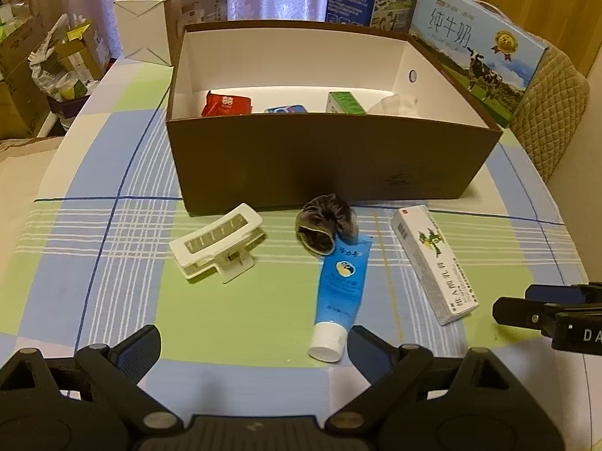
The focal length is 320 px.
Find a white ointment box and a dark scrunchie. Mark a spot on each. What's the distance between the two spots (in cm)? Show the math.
White ointment box: at (431, 262), depth ≈ 27.4 cm
Dark scrunchie: at (325, 228), depth ≈ 27.8 cm
Difference in the image plane ≈ 11.2 cm
Depth difference = 27.8 - 27.4 = 0.4 cm
Distance = √(difference in the image plane² + depth difference²) = √(11.2² + 0.4²) = 11.2 cm
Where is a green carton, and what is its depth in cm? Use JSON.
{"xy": [344, 102], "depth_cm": 34.7}
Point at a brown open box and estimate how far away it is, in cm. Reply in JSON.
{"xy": [332, 168], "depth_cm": 28.9}
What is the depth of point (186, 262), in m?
0.269
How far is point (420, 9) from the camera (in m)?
0.438
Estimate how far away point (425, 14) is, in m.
0.437
